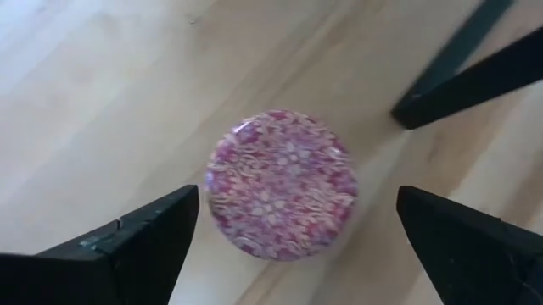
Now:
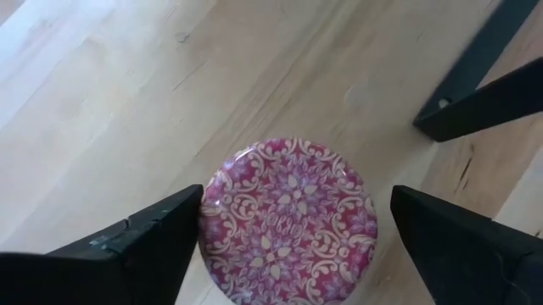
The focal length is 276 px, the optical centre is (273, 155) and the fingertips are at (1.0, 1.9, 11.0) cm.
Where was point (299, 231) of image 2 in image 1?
[294, 188]
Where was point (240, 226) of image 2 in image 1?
[244, 181]
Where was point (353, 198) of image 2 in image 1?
[340, 163]
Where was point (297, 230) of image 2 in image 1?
[292, 187]
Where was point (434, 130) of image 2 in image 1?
[409, 118]
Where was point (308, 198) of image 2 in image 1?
[302, 161]
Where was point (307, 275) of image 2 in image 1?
[299, 224]
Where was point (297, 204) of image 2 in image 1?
[292, 165]
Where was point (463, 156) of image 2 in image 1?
[429, 143]
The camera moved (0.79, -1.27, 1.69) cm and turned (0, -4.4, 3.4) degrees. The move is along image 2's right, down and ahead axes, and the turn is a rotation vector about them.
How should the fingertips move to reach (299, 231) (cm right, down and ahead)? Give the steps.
In image 1: (294, 188)
Lens distortion: small
With the camera's turn undone = (294, 188) rotated by (0, 4.4, -3.4) degrees = (317, 186)
Disparity in y = 186 - 231 = -45 px
Pixels from centre = 186 - 155 = 31 px
Depth = (focal length · move down - pixels from centre · move ahead) / disparity = (276 · (-1.27) - 31 · 1.69) / (-45) = (-350.52 - 52.39) / (-45) = -402.91 / (-45) = 9.0 cm
Right of the camera = (x - centre x) · depth / focal length = (299 - 273) · 9.0 / 276 = 0.8 cm
Down from the camera = (y - centre y) · depth / focal length = (231 - 155) · 9.0 / 276 = 2.5 cm
From the fingertips = (right, down, depth) - fingertips = (0.8, 2.5, 9.0) - (1.0, 1.9, 11.0) = (-0.2, 0.6, -2.0) cm
Is that point where the fingertips would close? yes
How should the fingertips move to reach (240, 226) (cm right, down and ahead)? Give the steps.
In image 1: (244, 181)
Lens distortion: small
With the camera's turn undone = (244, 181) rotated by (0, 4.4, -3.4) degrees = (267, 182)
Disparity in y = 182 - 226 = -44 px
Pixels from centre = 182 - 155 = 27 px
Depth = (focal length · move down - pixels from centre · move ahead) / disparity = (276 · (-1.27) - 27 · 1.69) / (-44) = (-350.52 - 45.63) / (-44) = -396.15 / (-44) = 9.0 cm
Right of the camera = (x - centre x) · depth / focal length = (240 - 273) · 9.0 / 276 = -1.1 cm
Down from the camera = (y - centre y) · depth / focal length = (226 - 155) · 9.0 / 276 = 2.3 cm
From the fingertips = (right, down, depth) - fingertips = (-1.1, 2.3, 9.0) - (1.0, 1.9, 11.0) = (-2.1, 0.4, -2.0) cm
Is that point where the fingertips would close? maybe
